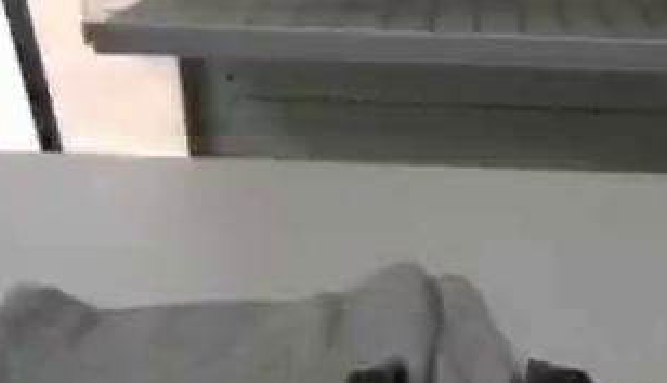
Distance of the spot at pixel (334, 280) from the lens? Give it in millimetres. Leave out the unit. 286
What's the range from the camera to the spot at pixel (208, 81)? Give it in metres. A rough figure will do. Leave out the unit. 1.31
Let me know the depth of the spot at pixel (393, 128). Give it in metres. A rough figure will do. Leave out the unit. 1.29
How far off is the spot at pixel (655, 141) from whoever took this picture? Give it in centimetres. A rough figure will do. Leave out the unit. 120
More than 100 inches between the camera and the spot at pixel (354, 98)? No
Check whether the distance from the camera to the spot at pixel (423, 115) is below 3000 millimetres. Yes
